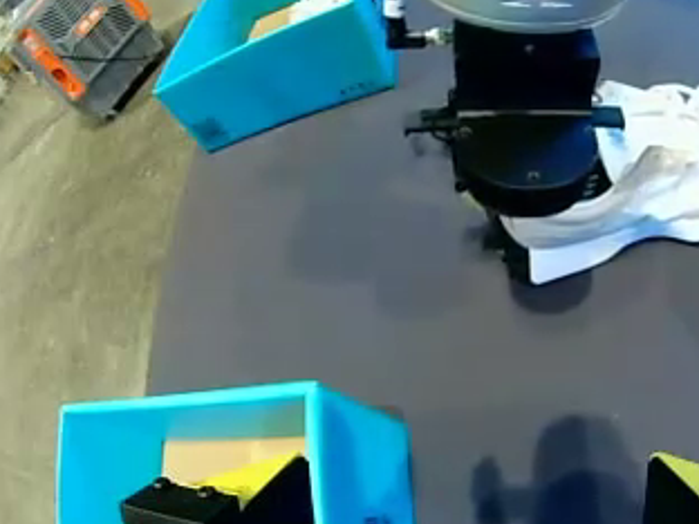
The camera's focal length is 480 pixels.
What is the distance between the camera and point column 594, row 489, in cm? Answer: 28.5 centimetres
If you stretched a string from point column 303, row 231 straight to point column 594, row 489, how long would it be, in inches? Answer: 15.2 inches
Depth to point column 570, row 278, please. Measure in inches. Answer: 14.5 inches
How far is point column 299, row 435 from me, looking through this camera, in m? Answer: 0.396 metres
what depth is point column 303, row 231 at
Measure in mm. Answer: 527 millimetres
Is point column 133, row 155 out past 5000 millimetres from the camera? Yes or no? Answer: No
